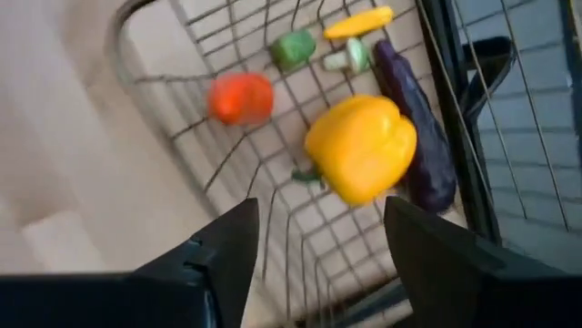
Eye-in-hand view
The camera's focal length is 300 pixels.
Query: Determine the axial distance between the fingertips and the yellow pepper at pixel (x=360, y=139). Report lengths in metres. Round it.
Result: Looks like 0.10 m.
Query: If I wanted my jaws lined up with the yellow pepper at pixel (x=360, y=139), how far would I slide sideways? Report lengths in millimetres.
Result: Probably 39 mm right.
